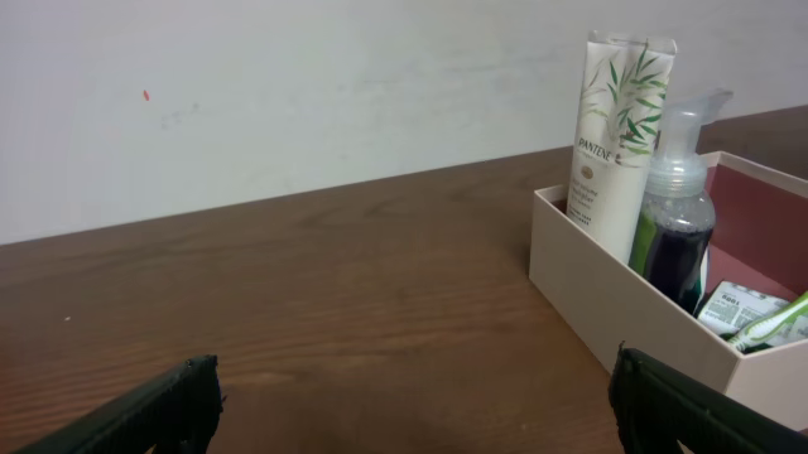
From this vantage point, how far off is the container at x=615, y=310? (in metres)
Approximately 0.263m.
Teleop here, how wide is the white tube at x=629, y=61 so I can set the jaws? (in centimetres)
Approximately 5.0cm.
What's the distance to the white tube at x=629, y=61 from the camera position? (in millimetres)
Approximately 240mm.
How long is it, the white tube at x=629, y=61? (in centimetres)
Approximately 12.6cm.
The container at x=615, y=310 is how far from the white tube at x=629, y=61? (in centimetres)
Approximately 15.4cm.
